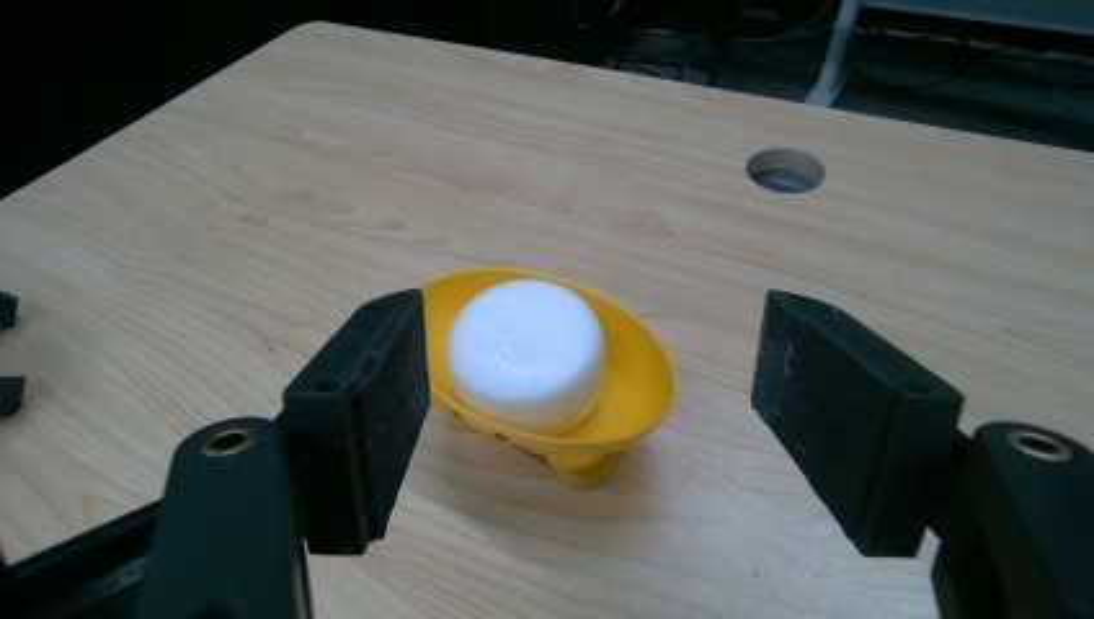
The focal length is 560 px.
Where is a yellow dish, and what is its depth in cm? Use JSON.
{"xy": [633, 406], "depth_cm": 22.7}
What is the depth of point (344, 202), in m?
0.402
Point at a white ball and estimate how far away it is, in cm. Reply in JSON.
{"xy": [525, 339], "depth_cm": 22.4}
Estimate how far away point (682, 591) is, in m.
0.216
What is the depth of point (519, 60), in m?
0.512
